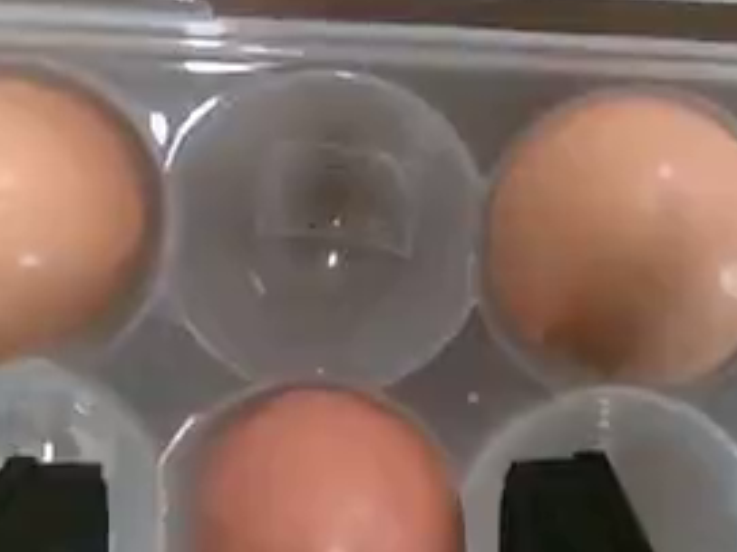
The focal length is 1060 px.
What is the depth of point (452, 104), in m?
0.156
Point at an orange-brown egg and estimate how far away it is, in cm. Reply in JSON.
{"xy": [632, 235], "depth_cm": 13.8}
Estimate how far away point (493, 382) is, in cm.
16.4
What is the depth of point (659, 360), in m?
0.143
